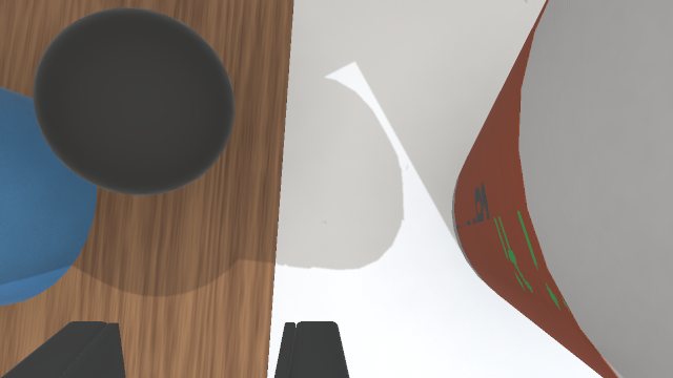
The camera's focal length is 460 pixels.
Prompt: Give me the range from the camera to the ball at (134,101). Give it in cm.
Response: 11.7

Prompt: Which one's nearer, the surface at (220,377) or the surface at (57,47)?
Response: surface at (57,47)

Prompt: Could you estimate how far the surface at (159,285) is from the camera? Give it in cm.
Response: 16.7

